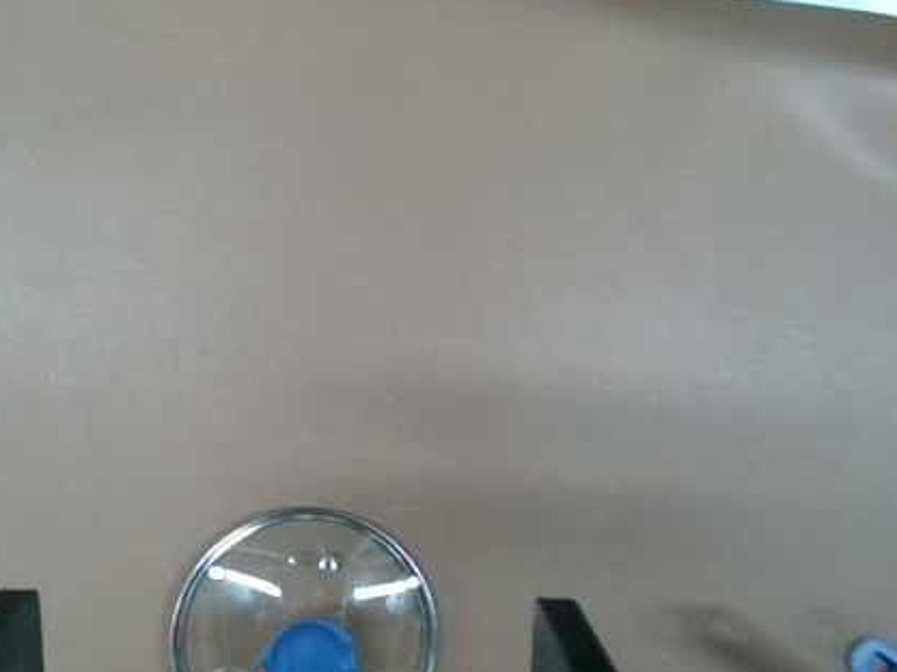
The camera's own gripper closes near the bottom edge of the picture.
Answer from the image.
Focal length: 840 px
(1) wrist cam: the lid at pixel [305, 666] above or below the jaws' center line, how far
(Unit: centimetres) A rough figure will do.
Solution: 17 down
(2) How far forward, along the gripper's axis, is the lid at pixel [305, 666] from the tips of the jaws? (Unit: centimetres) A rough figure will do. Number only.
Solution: 32
